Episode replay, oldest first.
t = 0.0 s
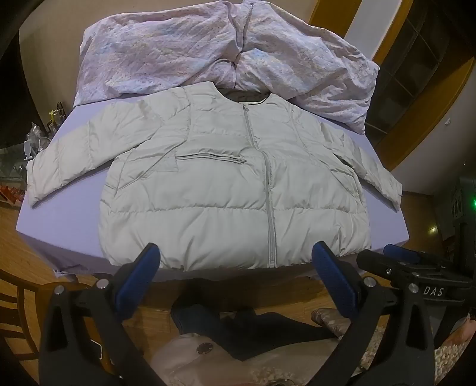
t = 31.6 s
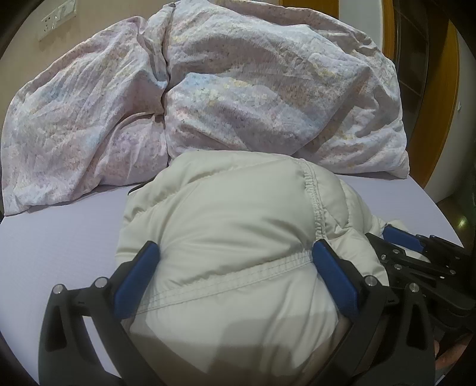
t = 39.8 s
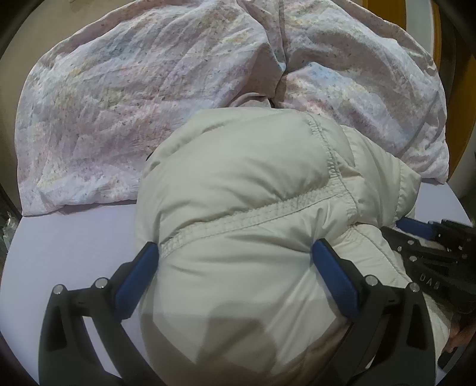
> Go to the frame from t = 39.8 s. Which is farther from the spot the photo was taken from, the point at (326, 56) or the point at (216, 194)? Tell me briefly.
The point at (326, 56) is further away.
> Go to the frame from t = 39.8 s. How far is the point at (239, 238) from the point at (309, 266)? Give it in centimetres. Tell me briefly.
About 5.0 cm, straight-line.
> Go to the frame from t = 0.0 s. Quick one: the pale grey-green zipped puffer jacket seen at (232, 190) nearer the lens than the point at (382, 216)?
Yes.
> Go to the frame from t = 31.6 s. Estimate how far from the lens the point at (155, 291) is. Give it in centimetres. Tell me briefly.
It's 8.5 cm away.
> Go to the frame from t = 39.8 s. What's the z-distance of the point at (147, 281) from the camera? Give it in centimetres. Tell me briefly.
The camera is 8.9 cm from the point at (147, 281).
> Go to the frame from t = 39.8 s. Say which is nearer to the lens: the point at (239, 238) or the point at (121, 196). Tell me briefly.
Should be the point at (239, 238).
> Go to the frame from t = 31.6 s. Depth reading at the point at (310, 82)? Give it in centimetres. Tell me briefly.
Roughly 22.6 cm.
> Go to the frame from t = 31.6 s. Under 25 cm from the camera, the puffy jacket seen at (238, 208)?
Yes.
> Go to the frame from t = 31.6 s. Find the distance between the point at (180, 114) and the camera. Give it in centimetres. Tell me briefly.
Somewhere near 24.2 cm.
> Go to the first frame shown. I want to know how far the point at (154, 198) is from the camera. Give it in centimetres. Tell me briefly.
Its depth is about 25.9 cm.
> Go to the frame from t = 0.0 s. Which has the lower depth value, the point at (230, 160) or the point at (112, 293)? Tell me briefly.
The point at (112, 293) is nearer.
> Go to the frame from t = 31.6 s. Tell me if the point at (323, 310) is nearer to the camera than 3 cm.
No.
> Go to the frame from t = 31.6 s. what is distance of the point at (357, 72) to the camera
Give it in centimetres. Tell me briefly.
Its depth is about 21.2 cm.
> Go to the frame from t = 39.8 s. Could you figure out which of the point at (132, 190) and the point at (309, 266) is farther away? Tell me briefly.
The point at (132, 190) is more distant.
